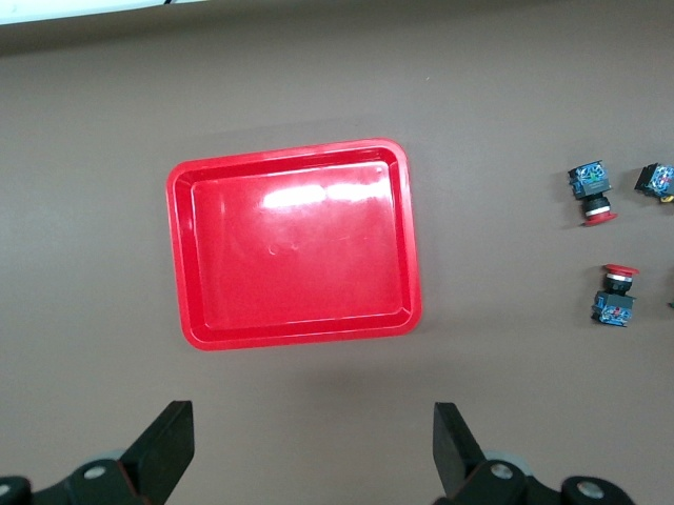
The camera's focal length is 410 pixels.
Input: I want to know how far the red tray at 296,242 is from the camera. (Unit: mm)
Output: 578
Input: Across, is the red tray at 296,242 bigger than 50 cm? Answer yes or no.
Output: No.
